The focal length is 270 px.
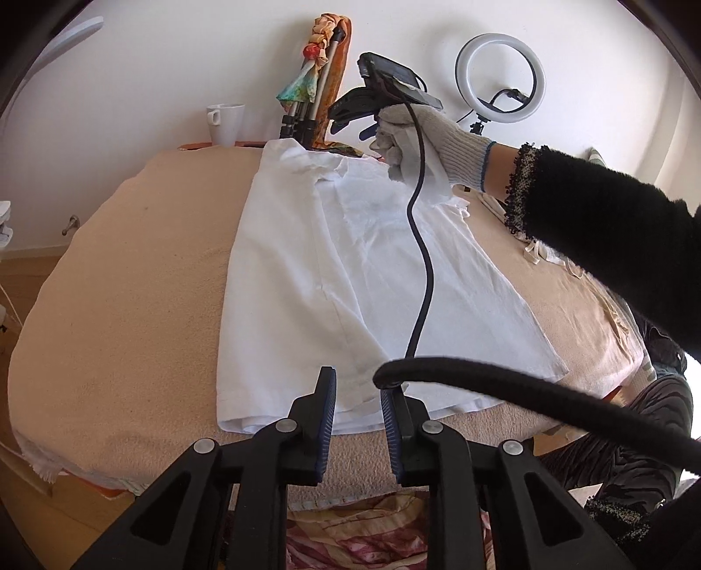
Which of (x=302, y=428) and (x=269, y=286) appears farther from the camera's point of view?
(x=269, y=286)

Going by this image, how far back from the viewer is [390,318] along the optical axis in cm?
22.0

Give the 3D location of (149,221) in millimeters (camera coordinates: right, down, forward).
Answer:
(-238, -94, 238)

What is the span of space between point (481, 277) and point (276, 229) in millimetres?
243

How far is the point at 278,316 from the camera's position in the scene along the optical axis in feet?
0.632

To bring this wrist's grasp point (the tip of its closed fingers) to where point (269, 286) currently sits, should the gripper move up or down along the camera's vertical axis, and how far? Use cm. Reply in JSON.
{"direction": "up", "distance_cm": 4.8}

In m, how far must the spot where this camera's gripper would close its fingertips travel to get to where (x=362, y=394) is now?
0.042

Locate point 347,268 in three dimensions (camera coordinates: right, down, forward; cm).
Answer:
(-0.6, -3.1, 25.1)

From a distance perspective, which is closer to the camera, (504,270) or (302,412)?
(302,412)

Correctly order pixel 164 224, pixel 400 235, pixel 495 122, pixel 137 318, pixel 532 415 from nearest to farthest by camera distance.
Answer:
pixel 137 318, pixel 532 415, pixel 164 224, pixel 400 235, pixel 495 122

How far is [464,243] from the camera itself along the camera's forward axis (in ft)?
1.148

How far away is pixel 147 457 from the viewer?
0.103 meters

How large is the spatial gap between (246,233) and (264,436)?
224 millimetres

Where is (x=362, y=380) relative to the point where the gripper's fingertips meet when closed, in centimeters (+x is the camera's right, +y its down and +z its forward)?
(0.6, 1.6, 4.2)

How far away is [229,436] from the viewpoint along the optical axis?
0.128m

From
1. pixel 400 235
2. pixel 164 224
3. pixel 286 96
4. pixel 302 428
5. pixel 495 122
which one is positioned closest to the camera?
pixel 302 428

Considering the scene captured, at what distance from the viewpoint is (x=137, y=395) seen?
0.402ft

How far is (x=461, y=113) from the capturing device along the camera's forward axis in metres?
0.532

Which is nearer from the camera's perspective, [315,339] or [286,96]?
[315,339]

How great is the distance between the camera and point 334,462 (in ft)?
0.447

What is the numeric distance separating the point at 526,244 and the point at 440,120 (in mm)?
369

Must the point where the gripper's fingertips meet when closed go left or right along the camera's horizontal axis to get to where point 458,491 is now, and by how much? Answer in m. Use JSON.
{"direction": "right", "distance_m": 0.024}

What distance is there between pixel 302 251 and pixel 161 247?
147mm

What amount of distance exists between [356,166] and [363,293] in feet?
1.136

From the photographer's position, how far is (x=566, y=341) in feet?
0.914

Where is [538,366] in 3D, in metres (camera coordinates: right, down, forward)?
(0.191, 0.066, 0.227)

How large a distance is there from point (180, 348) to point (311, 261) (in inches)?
5.40
